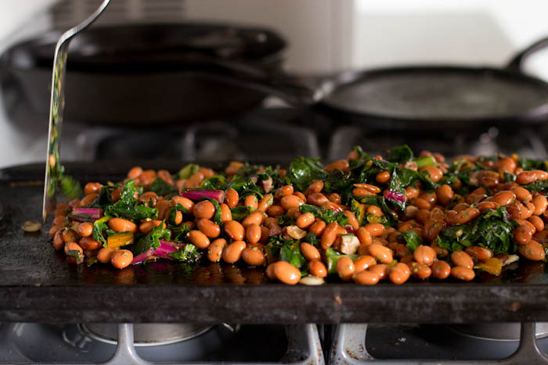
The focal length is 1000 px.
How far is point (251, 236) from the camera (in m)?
0.609
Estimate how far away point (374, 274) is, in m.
0.577
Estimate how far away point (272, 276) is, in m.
0.584
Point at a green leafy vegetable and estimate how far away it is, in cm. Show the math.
Position in the image: (481, 233)
Opposite edges: (436, 239), (517, 225)
Span in pixels = √((517 − 436)² + (239 − 225)²) = 82 px
Physical span ≈ 5.0 cm
Distance = focal length × physical span ÷ span in pixels = 1000 × 5.0 ÷ 82 = 61.0 cm
